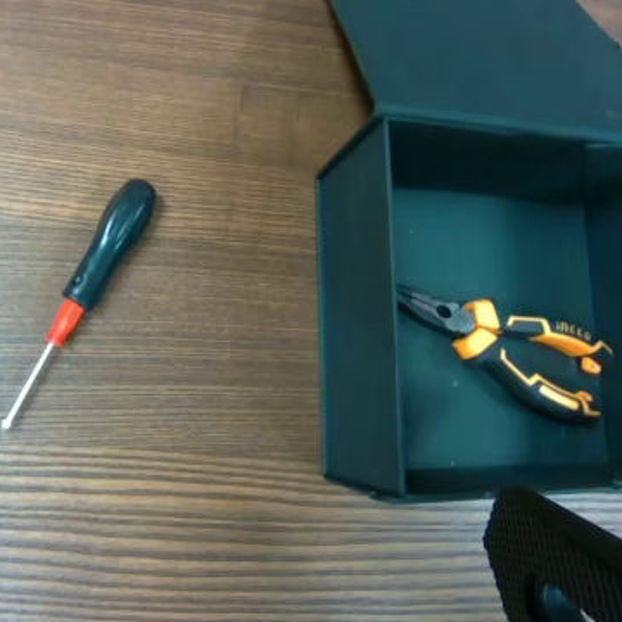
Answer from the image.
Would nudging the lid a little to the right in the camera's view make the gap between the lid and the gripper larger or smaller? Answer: larger
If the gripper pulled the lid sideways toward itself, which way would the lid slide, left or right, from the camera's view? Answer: left
